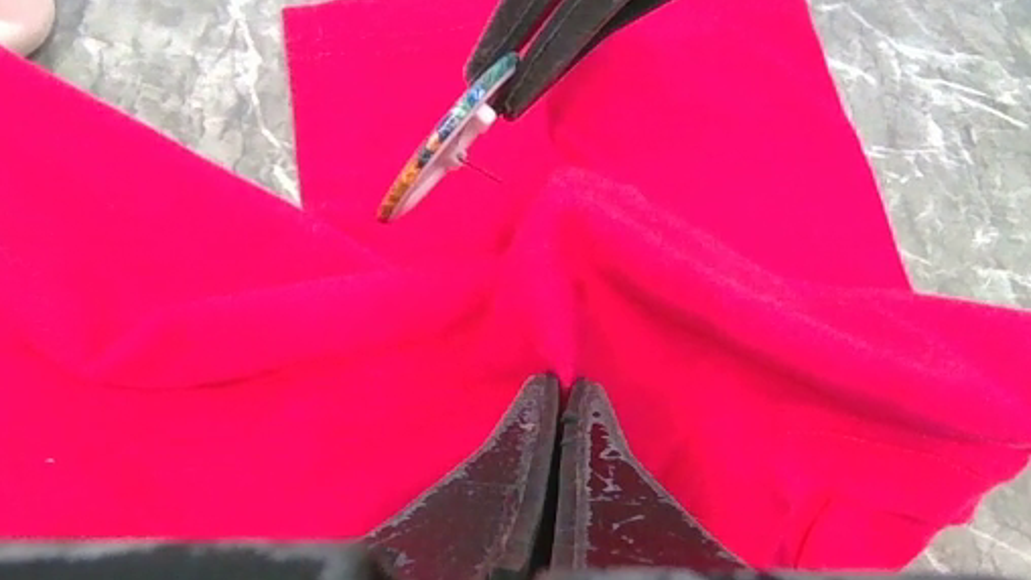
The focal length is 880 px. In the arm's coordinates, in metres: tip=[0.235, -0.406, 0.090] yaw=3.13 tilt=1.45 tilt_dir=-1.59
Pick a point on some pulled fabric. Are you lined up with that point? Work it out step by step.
Pulled fabric: pixel (86, 347)
Going straight down, the gripper lands at: (547, 532)
Error right in the picture: about -0.107 m
Error up in the picture: about 0.029 m
Picture right, in the arm's axes = (cos(yaw), sin(yaw)) = (cos(3.13), sin(3.13)) = (-1.000, 0.012)
Picture up, in the arm's axes = (-sin(yaw), cos(yaw)) = (-0.012, -1.000)
Move = error right * picture right + error up * picture up = -0.107 * (-1.000, 0.012) + 0.029 * (-0.012, -1.000) = (0.107, -0.030) m
Goal = tip + move = (0.235, -0.406) + (0.107, -0.030) = (0.342, -0.436) m
Distance to move = sqrt(0.107^2 + (-0.030)^2) = 0.111 m
Lined up (within 0.02 m)? 0.111 >= 0.02, so no
